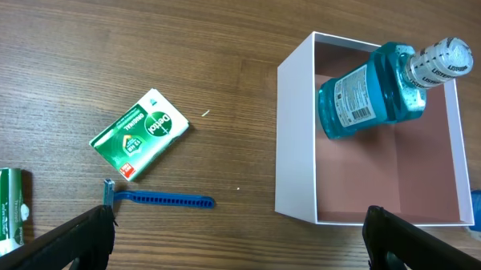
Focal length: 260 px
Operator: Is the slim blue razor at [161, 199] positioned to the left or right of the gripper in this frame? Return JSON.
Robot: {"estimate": "left"}
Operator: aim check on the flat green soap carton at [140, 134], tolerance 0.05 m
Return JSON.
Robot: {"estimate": false}
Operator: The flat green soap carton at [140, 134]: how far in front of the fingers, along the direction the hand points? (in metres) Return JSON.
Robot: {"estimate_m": 0.165}
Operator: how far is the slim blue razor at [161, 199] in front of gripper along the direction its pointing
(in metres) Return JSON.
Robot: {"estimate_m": 0.147}
